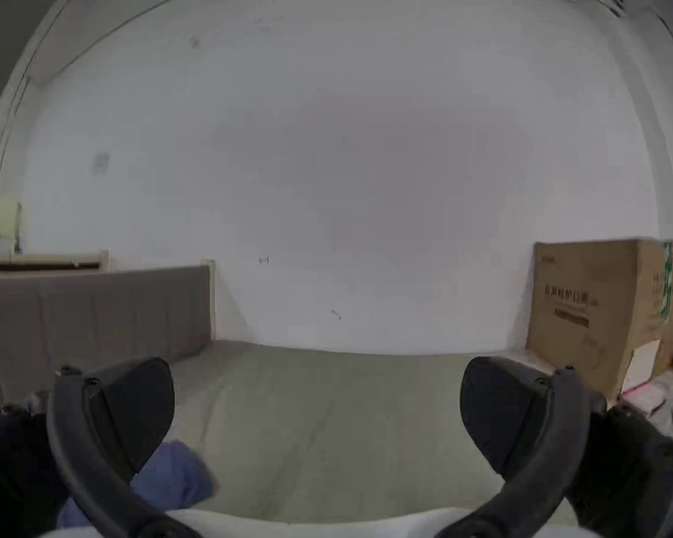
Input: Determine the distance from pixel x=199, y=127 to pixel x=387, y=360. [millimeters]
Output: 1495
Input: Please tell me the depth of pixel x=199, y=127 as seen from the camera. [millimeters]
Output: 1135
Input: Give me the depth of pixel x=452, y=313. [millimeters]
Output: 1050
